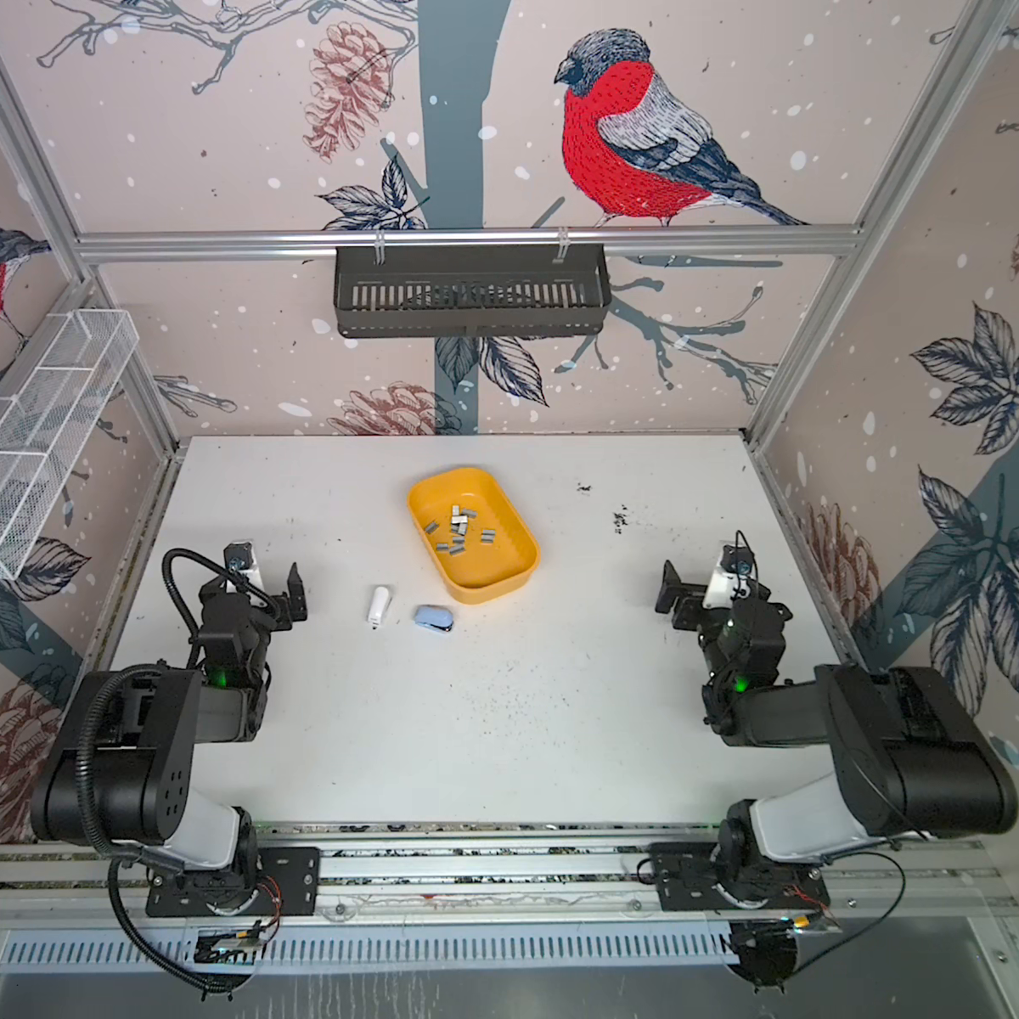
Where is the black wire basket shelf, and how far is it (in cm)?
(401, 295), 108.1 cm
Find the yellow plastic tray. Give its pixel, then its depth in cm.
(480, 544), 107.8 cm
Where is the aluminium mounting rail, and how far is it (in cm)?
(547, 895), 74.3 cm
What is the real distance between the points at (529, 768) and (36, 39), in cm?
112.6
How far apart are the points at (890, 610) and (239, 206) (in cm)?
113.0
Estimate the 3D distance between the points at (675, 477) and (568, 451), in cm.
20.8
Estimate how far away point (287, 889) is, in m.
0.739
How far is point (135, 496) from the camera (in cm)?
118.0
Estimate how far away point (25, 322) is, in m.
0.875
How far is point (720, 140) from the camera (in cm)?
86.6
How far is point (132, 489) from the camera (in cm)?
117.6
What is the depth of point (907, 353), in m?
0.852
